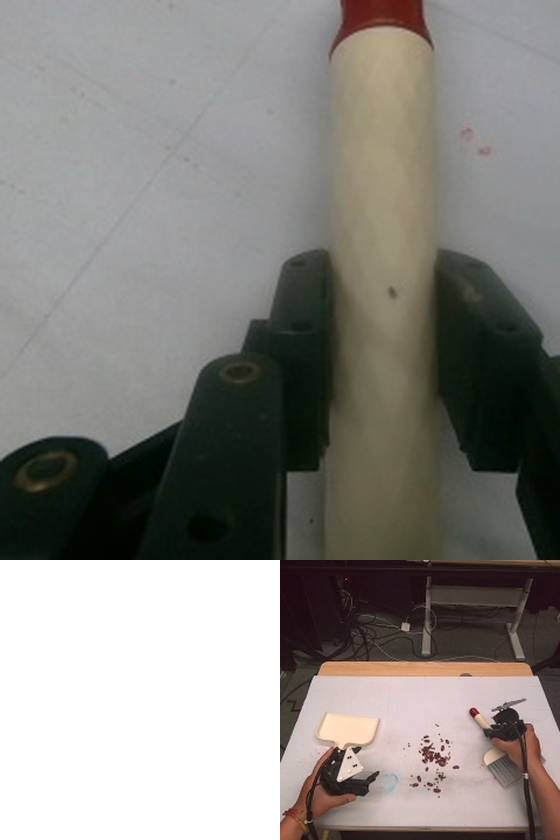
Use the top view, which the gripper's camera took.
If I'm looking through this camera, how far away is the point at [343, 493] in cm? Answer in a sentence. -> From where the picture was taken, the point at [343, 493] is about 8cm away.
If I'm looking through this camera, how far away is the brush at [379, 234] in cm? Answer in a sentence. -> From where the picture was taken, the brush at [379, 234] is about 9cm away.
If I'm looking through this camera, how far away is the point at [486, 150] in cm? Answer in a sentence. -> From where the picture was taken, the point at [486, 150] is about 12cm away.
